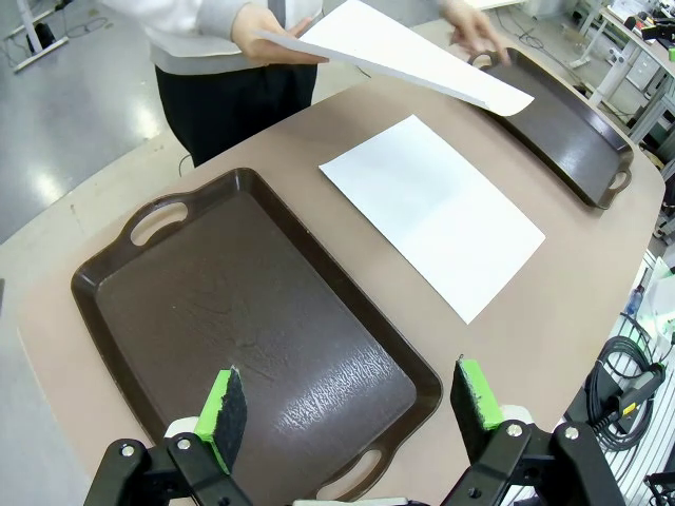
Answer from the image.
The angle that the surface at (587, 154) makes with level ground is 1°.
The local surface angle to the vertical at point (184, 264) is 90°.
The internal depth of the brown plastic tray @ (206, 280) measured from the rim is 2.1 cm.
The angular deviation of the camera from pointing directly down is 27°.
